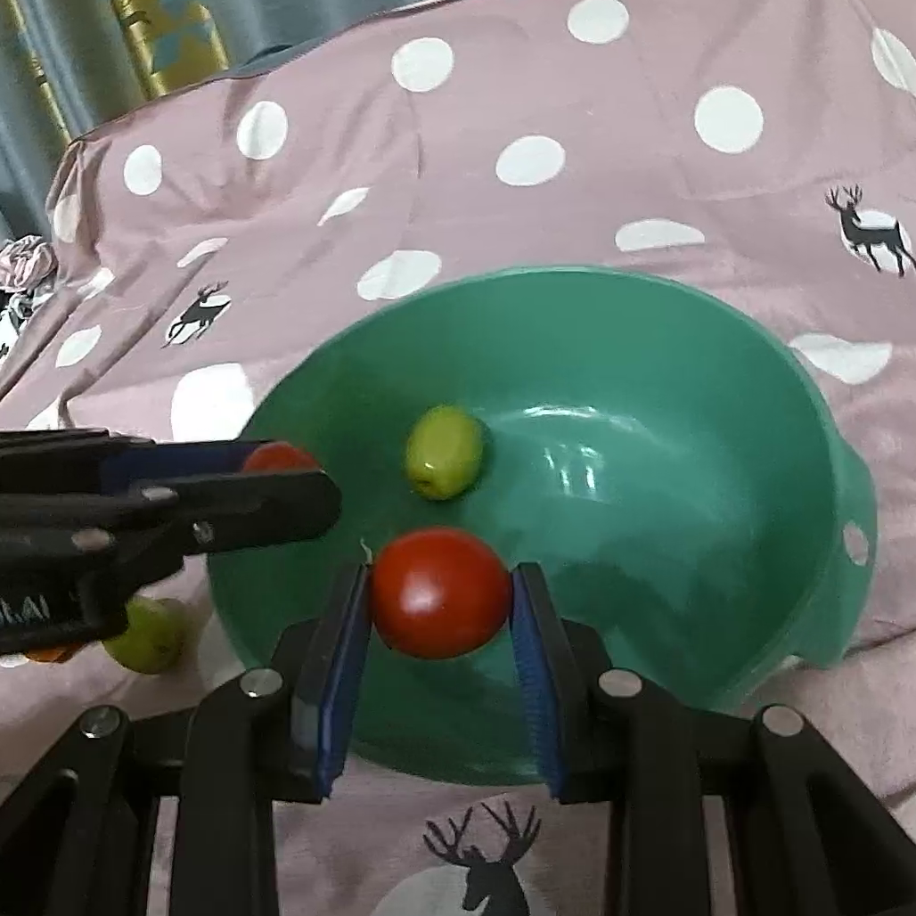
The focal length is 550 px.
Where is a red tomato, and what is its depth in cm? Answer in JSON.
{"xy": [440, 593], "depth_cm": 10.8}
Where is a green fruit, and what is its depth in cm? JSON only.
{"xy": [149, 633], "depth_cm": 20.6}
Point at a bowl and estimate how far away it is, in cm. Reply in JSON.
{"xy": [781, 413], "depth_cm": 16.3}
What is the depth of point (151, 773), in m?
0.062
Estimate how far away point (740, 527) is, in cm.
19.1
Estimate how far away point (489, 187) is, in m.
0.482
